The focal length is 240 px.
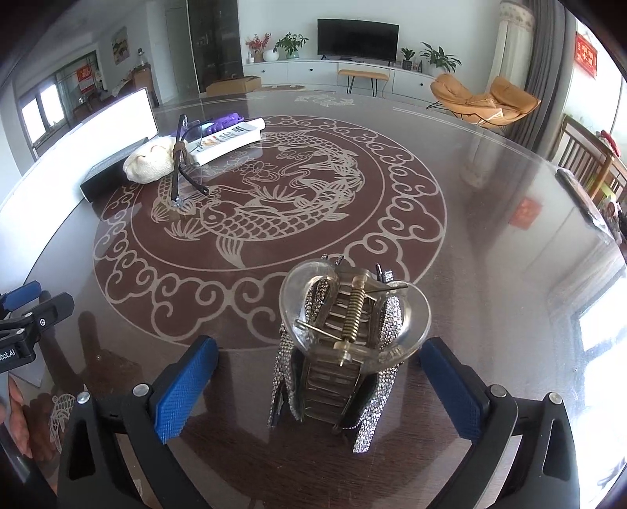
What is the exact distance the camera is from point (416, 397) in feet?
0.318

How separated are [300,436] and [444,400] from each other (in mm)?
64

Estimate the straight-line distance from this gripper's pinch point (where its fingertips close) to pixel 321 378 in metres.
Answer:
0.049

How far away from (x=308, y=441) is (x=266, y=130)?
1.055 ft

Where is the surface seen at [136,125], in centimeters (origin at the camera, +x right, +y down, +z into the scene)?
(-30.3, -24.0, 26.4)

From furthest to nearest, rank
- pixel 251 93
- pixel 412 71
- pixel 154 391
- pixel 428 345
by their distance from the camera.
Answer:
pixel 412 71 > pixel 251 93 > pixel 428 345 > pixel 154 391

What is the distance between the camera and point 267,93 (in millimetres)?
414

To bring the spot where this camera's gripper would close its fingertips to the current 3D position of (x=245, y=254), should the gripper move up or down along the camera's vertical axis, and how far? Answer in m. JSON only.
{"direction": "up", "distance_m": 0.045}

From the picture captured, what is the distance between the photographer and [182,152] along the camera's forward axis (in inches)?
7.02

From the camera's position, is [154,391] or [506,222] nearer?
[154,391]

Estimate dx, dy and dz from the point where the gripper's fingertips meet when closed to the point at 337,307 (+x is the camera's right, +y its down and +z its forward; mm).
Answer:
(6, -23, -47)

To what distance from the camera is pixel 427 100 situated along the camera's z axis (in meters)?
1.872

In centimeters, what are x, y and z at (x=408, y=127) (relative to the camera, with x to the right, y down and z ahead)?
(13.2, -20.2, 28.7)

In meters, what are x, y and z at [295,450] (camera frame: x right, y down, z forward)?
(-0.010, 0.080, 0.084)

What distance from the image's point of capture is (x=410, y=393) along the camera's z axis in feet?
0.323

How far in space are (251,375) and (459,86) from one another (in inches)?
88.43

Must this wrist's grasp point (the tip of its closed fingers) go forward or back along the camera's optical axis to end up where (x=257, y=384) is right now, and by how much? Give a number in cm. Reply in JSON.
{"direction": "back", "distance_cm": 2.7}

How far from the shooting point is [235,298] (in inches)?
5.10

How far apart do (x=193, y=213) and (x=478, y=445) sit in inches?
8.57

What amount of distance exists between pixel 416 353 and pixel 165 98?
477.8cm

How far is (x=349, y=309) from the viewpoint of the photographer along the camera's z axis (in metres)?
0.080

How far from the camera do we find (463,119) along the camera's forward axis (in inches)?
48.08

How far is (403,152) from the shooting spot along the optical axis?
0.233 metres

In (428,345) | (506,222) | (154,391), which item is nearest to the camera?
(154,391)

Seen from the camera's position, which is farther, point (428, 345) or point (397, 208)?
point (397, 208)

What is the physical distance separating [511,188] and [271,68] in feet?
9.873

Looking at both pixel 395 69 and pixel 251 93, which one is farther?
pixel 395 69
